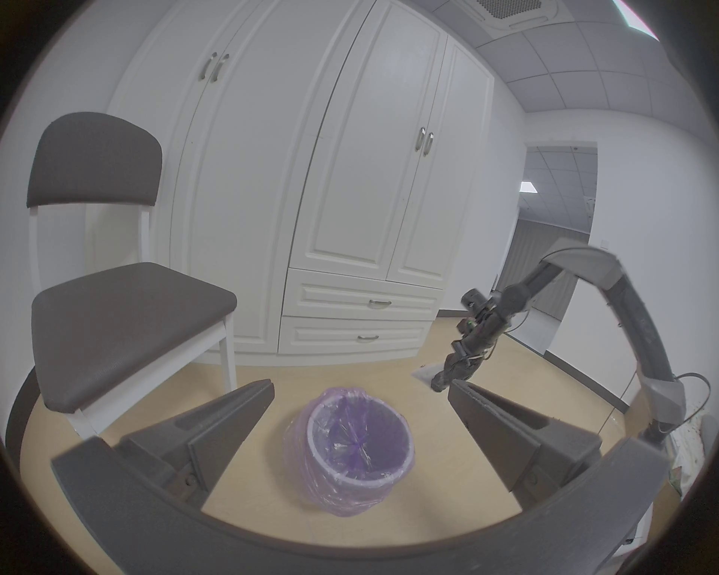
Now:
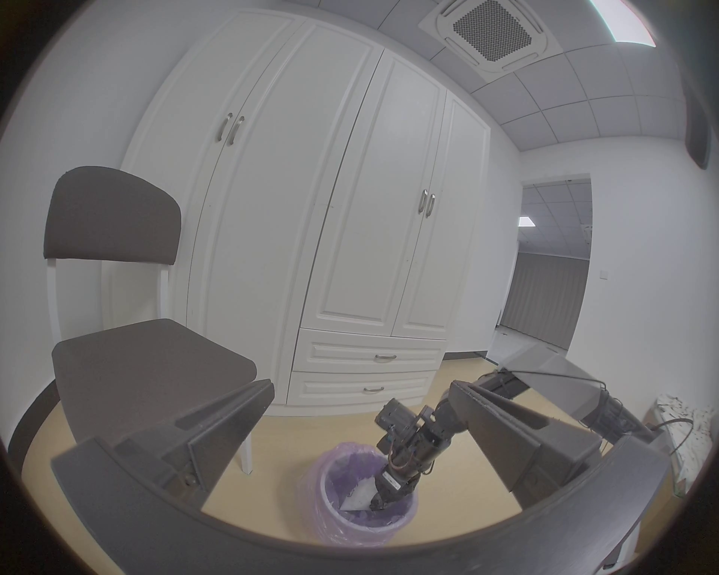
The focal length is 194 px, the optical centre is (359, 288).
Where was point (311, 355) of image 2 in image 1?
[301, 298]
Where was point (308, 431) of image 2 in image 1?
[301, 380]
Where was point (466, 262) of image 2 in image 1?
[465, 209]
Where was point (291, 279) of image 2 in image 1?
[278, 214]
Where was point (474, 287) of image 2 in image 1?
[472, 244]
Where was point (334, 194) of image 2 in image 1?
[324, 125]
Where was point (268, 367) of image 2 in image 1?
[256, 311]
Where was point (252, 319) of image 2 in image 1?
[238, 259]
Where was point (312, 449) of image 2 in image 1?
[304, 398]
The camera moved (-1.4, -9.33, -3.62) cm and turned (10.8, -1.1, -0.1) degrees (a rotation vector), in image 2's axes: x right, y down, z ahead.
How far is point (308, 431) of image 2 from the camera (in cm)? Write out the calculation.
Same point in image 1: (301, 380)
Lens distortion: too large to triangulate
Depth by eye ≈ 69.3 cm
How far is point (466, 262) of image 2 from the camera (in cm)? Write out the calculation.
Same point in image 1: (465, 209)
Lens distortion: too large to triangulate
Depth by eye ≈ 94.3 cm
